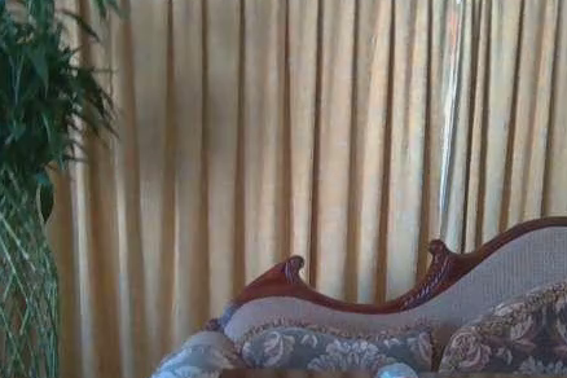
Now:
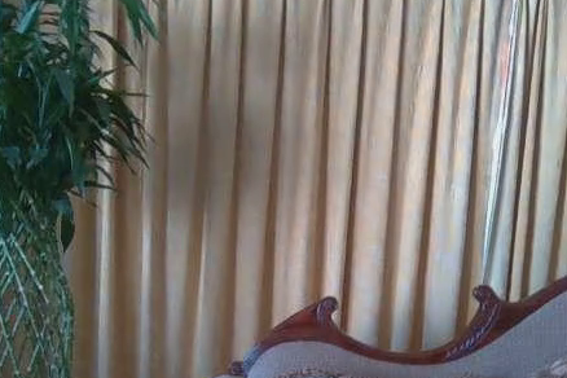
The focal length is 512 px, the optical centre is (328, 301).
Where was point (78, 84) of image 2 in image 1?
[49, 63]
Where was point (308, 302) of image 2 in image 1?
[277, 261]
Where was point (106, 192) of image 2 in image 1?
[80, 165]
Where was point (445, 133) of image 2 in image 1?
[400, 100]
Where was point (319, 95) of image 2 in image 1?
[279, 66]
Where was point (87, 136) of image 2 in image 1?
[61, 112]
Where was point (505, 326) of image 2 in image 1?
[456, 276]
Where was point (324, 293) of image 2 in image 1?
[292, 253]
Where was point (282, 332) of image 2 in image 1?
[254, 289]
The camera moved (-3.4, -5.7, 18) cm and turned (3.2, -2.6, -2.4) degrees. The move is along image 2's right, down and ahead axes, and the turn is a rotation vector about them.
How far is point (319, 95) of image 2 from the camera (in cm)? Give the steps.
Same point in image 1: (279, 66)
Lens distortion: small
Without the rotation = (279, 66) rotated by (-3.2, 2.6, 2.4) degrees = (312, 99)
Parallax in x = 312 − 319 = -7 px, too small to triangulate
Depth by eye ≈ 228.1 cm
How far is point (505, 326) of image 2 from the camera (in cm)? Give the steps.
Same point in image 1: (456, 276)
Lens distortion: small
Without the rotation = (456, 276) rotated by (-3.2, 2.6, 2.4) degrees = (481, 310)
Parallax in x = 481 − 505 = -24 px
Pixels from centre = 481 − 328 = 153 px
Depth = (focal length × move right − pixels from centre × move ahead) / parallax = (512 × (-3.4) − 153 × 18) / (-24) = (-1740.8 − 2754) / (-24) = -4494.8 / (-24) = 187.3 cm
